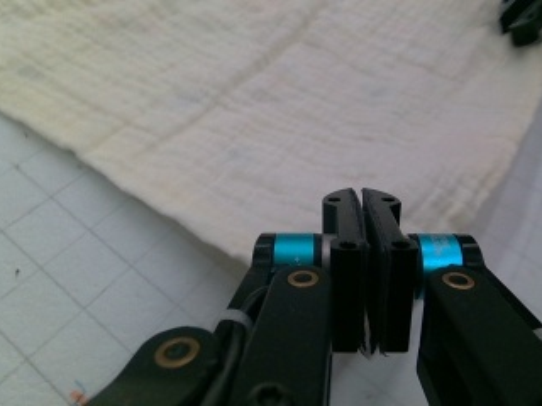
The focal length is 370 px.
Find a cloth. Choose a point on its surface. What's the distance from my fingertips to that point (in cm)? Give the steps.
Where the fingertips would meet: at (353, 227), depth ≈ 11.4 cm
Cloth: at (243, 105), depth ≈ 18.6 cm
Ahead = object depth - fingertip depth = 18.6 - 11.4 = 7.2 cm
Right of the fingertips ≈ -5.0 cm
Down from the fingertips ≈ -5.7 cm
Straight-line distance = sqrt(ahead^2 + right^2 + down^2) = sqrt(7.2^2 + (-5.0)^2 + (-5.7)^2) = 10.5 cm
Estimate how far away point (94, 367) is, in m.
0.116
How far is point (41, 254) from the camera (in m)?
0.133
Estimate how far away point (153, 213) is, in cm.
14.8
